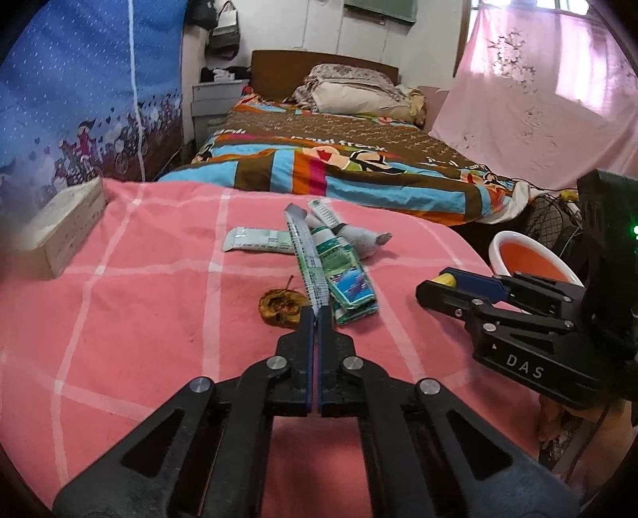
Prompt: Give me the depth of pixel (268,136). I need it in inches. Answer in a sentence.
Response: Pixel (268,136) appears at a camera distance of 32.6 inches.

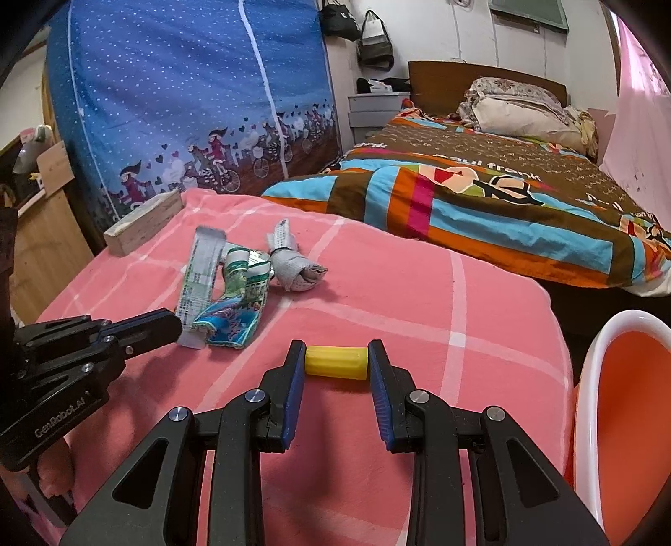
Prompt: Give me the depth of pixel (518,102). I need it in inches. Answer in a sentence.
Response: Pixel (518,102) appears at a camera distance of 40.5 inches.

